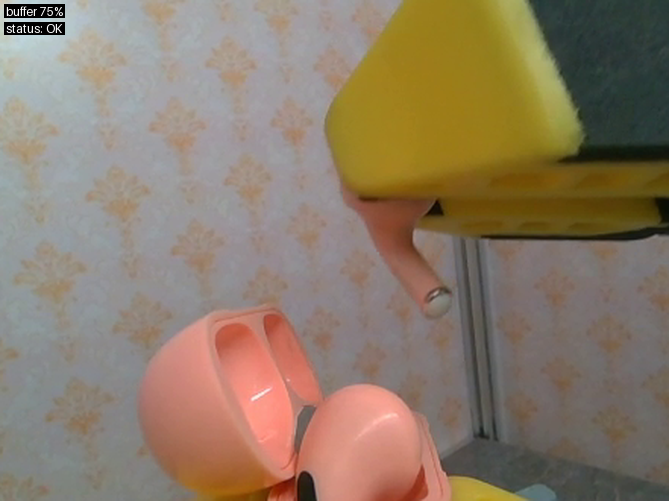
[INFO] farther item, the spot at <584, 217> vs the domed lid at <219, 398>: The spot at <584, 217>.
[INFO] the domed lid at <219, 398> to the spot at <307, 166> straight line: 0.661 metres.
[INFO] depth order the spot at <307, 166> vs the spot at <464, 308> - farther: The spot at <464, 308>.
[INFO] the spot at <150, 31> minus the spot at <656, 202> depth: 0.479 metres.
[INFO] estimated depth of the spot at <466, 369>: 0.894 metres.
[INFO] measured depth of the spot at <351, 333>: 0.753 metres.
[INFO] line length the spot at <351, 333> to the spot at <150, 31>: 0.405 metres.
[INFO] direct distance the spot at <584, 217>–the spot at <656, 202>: 0.015 metres.
